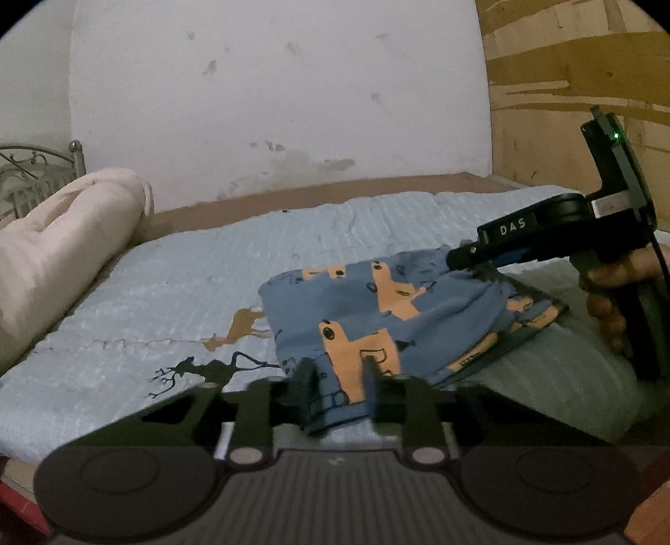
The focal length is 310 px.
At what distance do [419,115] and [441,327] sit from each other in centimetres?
142.8

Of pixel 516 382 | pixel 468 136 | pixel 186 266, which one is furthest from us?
pixel 468 136

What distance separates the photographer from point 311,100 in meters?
1.25

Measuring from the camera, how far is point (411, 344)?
0.19m

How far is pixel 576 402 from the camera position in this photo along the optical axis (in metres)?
0.14

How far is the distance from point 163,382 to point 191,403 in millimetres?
153

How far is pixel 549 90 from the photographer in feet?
2.56

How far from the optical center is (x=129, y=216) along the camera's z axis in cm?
67.7

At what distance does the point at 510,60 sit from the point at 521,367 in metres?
1.47

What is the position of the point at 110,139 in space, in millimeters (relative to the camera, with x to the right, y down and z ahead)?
(-1260, -831, 1216)

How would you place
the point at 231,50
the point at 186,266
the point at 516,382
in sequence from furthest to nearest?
the point at 231,50
the point at 186,266
the point at 516,382

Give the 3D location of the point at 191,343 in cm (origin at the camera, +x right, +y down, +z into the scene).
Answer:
(-13.3, 4.9, 25.7)

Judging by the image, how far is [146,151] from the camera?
4.211 feet

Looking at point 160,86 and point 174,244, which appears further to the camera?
point 160,86

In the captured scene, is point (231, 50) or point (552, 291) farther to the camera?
point (231, 50)

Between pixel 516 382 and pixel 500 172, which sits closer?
pixel 516 382

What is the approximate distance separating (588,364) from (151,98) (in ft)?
6.00

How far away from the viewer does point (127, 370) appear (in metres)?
0.22

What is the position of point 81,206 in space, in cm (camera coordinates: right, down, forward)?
(-58.1, -18.9, 50.4)

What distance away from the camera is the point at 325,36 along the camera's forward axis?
43.18 inches

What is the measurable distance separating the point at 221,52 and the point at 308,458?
166.6 centimetres

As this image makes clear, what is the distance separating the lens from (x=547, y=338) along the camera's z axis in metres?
0.19

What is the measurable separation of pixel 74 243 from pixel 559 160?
1.43 m
